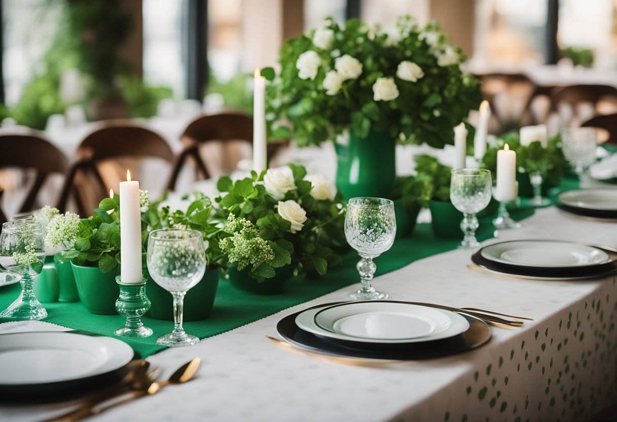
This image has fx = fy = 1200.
> The crystal wine glass at pixel (176, 273) — how wide is it in reality (m)? Use a full sentence.
The real width of the crystal wine glass at pixel (176, 273) is roughly 0.08 metres.
> Check the length of the white dinner plate at pixel (382, 322). Answer in m. Use a full sentence.
Taking its longest dimension, the white dinner plate at pixel (382, 322) measures about 0.27 metres.
> Looking at the picture, what's the actual width of the green flower pot at pixel (192, 298) (m)? Use a full sentence.
For the green flower pot at pixel (192, 298), the width is 0.11 metres.
> What does the tall white candlestick at pixel (131, 232) measure across (m)? Use a full sentence.
The estimated width of the tall white candlestick at pixel (131, 232) is 0.03 metres.
